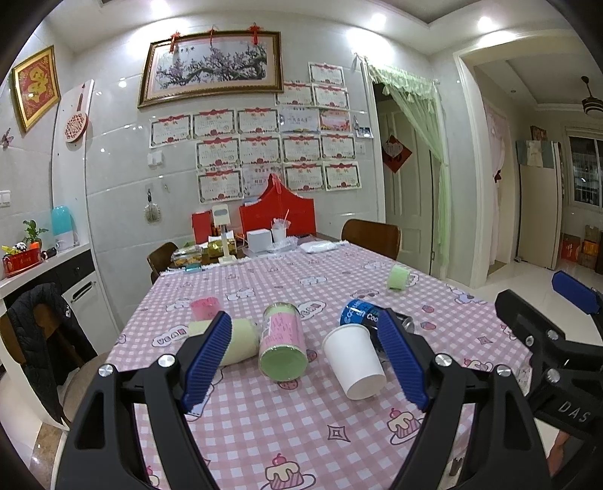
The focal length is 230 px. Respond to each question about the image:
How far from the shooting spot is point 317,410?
9.42 inches

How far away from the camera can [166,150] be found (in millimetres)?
1139

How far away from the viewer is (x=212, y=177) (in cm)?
127.6

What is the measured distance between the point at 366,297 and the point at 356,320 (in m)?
0.188

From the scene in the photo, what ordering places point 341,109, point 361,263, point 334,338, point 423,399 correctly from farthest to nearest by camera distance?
point 341,109
point 361,263
point 334,338
point 423,399

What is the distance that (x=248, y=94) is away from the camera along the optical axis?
121.8cm

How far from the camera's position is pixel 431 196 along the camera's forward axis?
6.831ft

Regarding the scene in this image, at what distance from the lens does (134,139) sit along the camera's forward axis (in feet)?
3.412

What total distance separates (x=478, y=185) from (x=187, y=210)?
7.782ft

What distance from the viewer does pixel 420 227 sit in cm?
226.3

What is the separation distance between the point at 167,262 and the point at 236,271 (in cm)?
41.9

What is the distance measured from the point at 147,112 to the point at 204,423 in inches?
63.47

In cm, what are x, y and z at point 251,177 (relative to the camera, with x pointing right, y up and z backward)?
(-31.8, 45.5, -135.5)

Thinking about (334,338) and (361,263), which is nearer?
(334,338)

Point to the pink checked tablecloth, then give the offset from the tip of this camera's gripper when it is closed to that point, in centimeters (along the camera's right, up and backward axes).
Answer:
(302, 423), offset (-0.1, -16.8, -9.1)

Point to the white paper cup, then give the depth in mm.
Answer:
(355, 362), 256 mm

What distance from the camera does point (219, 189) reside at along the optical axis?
1307mm

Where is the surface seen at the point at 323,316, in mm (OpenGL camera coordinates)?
(41, -133, -465)

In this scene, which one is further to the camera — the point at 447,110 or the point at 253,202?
the point at 447,110
